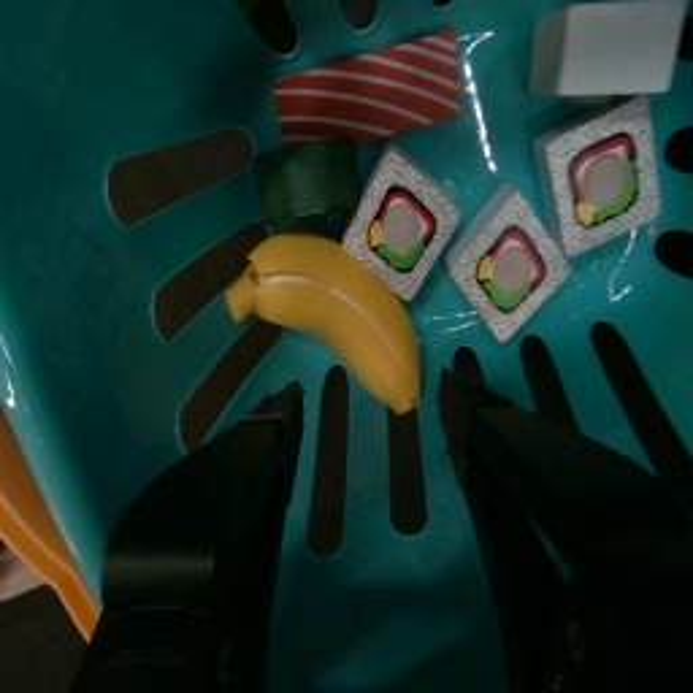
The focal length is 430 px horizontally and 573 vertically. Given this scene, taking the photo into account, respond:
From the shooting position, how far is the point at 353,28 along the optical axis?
0.584 feet

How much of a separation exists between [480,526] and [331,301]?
0.098 meters

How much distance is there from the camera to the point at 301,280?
0.185 metres

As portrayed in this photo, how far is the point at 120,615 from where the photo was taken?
0.070m

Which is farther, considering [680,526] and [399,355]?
[399,355]

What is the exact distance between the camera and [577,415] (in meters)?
0.186

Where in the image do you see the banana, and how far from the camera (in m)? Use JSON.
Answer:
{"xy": [331, 312], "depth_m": 0.188}

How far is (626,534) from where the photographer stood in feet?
0.232

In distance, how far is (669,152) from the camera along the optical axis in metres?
0.177

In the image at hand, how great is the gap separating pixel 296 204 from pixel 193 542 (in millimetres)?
124

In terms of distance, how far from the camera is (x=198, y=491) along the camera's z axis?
0.083 metres

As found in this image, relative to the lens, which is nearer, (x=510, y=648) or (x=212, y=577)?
(x=212, y=577)

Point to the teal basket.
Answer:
(112, 301)

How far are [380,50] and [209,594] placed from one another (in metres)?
0.166

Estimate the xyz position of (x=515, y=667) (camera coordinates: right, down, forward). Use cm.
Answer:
(4.0, 5.7, 10.0)

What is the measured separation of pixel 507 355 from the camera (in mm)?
211

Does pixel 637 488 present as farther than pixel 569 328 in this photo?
No

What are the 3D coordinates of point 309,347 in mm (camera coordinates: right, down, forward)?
(-18, 0, 219)

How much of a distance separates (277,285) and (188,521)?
119mm
